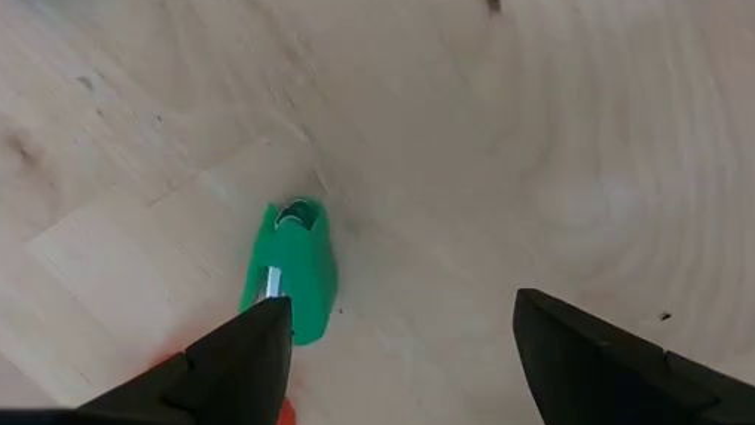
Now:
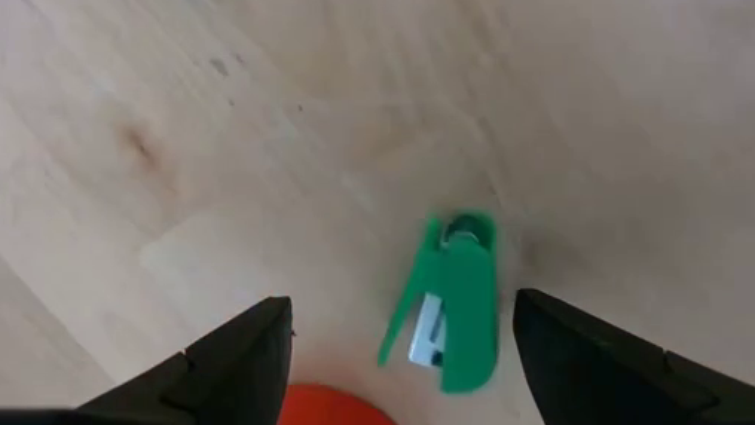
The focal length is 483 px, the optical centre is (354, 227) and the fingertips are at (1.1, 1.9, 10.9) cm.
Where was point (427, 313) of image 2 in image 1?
[272, 284]
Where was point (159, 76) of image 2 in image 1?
[33, 90]
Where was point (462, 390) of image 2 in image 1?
[303, 343]
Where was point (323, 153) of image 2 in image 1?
[181, 154]
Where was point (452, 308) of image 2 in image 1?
[286, 275]
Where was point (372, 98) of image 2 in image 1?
[216, 110]
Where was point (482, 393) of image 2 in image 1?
[317, 345]
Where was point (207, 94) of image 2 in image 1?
[78, 106]
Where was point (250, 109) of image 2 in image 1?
[116, 118]
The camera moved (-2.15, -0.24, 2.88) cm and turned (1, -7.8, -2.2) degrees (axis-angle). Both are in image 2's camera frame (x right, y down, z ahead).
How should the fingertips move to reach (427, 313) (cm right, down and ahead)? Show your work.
In image 1: (272, 284)
Lens distortion: small
Corrected for the turn = (272, 284) rotated by (-1, 7.8, 2.2) degrees = (336, 290)
Disparity in x = 336 − 427 = -91 px
Pixels from centre = 336 − 354 = -18 px
Depth = (focal length × move right − pixels from centre × move ahead) ÷ disparity = (483 × (-2.15) − (-18) × 2.88) ÷ (-91) = (-1038.45 − (-51.84)) ÷ (-91) = -986.61 ÷ (-91) = 10.8 cm
Right of the camera = (x − centre x) × depth ÷ focal length = (427 − 354) × 10.8 ÷ 483 = 1.6 cm
Down from the camera = (y − centre y) × depth ÷ focal length = (313 − 227) × 10.8 ÷ 483 = 1.9 cm
From the fingertips = (right, down, depth) − fingertips = (1.6, 1.9, 10.8) − (1.1, 1.9, 10.9) = (0.5, 0.0, -0.1) cm
Between the fingers? yes
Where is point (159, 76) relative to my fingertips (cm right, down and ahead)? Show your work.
In image 1: (33, 90)
Lens distortion: small
Corrected for the turn = (33, 90) rotated by (-1, 7.8, 2.2) degrees = (126, 99)
Disparity in x = 126 − 159 = -33 px
Pixels from centre = 126 − 354 = -228 px
Depth = (focal length × move right − pixels from centre × move ahead) ÷ disparity = (483 × (-2.15) − (-228) × 2.88) ÷ (-33) = (-1038.45 − (-656.64)) ÷ (-33) = -381.81 ÷ (-33) = 11.6 cm
Right of the camera = (x − centre x) × depth ÷ focal length = (159 − 354) × 11.6 ÷ 483 = -4.7 cm
Down from the camera = (y − centre y) × depth ÷ focal length = (76 − 227) × 11.6 ÷ 483 = -3.6 cm
From the fingertips = (right, down, depth) − fingertips = (-4.7, -3.6, 11.6) − (1.1, 1.9, 10.9) = (-5.8, -5.5, 0.7) cm
Between the fingers? no
